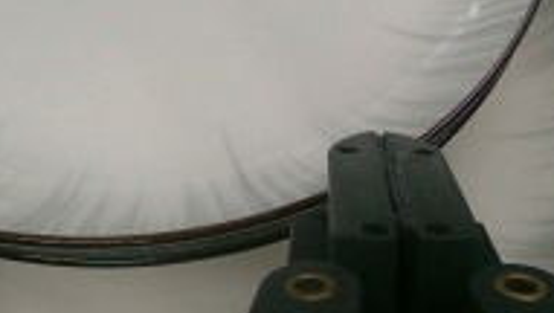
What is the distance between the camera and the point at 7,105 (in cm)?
16.7

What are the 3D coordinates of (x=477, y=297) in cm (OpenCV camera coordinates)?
(2.2, 1.5, 6.7)

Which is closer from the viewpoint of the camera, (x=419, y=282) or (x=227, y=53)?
(x=419, y=282)

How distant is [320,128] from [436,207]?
3.01 inches

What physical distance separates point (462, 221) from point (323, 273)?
0.020 meters

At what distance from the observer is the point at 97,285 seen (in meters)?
0.129

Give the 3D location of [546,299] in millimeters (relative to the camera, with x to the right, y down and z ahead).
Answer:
(29, 16, 66)

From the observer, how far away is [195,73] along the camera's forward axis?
17.2cm

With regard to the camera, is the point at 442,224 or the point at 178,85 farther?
the point at 178,85

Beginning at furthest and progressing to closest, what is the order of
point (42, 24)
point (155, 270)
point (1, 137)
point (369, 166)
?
point (42, 24)
point (1, 137)
point (155, 270)
point (369, 166)

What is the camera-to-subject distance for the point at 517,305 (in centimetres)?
6.5

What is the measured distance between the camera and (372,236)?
0.255ft

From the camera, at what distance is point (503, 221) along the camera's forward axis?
12.8 cm

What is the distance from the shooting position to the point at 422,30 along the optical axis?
16.6cm

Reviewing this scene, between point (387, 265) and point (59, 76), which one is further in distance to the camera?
point (59, 76)

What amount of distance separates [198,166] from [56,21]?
6.5 cm

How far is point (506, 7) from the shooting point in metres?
0.150

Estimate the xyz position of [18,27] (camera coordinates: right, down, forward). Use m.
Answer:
(-0.070, -0.035, 0.178)

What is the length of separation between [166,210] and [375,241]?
0.237 feet

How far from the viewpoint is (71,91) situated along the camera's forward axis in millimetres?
170

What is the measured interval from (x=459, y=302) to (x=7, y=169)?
115 mm

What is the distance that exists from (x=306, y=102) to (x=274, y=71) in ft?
0.046

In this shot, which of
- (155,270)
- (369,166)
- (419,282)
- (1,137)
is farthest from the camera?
(1,137)
